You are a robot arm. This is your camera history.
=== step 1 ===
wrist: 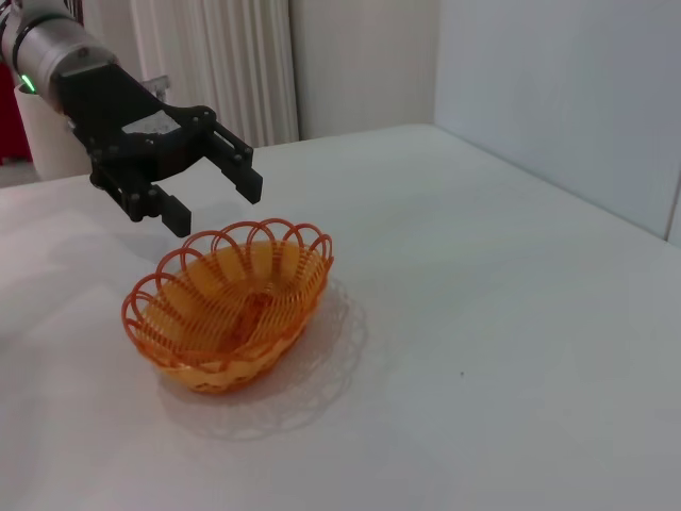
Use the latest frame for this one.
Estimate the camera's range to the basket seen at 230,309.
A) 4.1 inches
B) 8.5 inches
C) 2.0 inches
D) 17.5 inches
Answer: D
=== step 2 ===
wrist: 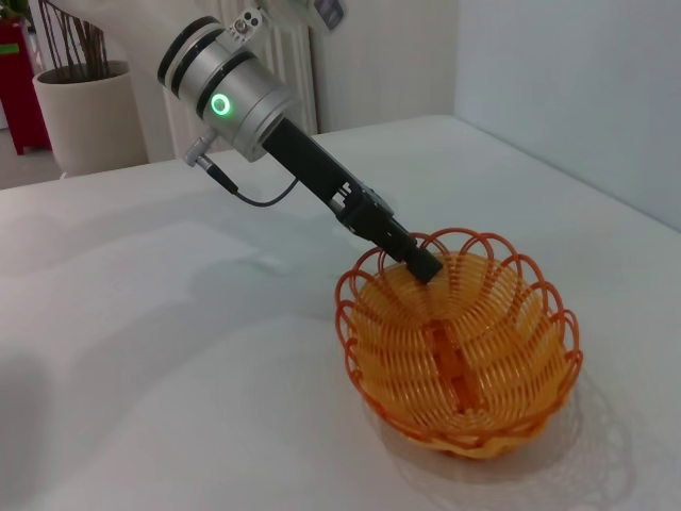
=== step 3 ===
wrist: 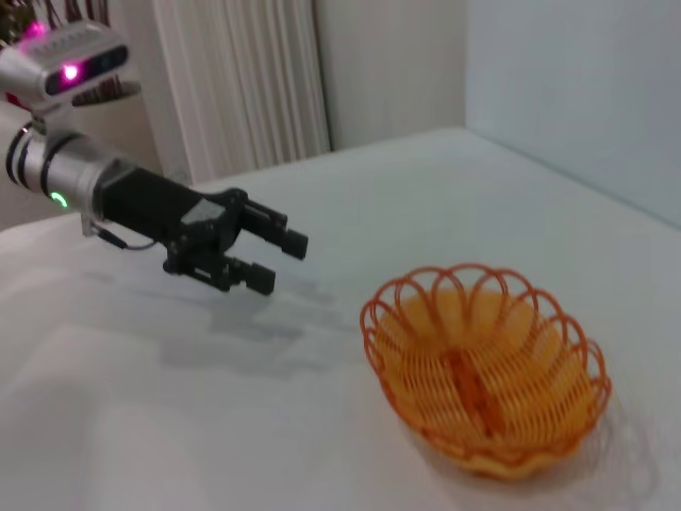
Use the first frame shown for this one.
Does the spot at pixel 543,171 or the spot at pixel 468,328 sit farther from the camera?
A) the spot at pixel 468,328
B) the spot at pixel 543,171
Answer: B
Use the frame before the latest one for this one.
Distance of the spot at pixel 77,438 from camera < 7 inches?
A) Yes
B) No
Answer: B
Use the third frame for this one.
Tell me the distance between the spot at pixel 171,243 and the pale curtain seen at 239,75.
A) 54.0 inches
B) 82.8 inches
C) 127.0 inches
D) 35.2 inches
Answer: A
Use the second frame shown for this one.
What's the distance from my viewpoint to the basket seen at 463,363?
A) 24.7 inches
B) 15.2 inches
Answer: B
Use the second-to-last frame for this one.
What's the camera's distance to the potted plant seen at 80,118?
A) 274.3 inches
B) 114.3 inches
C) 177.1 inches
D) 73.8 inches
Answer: D
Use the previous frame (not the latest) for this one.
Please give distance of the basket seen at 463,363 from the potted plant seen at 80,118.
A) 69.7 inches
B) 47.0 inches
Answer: A
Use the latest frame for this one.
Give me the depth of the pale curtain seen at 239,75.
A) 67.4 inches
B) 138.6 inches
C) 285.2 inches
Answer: A
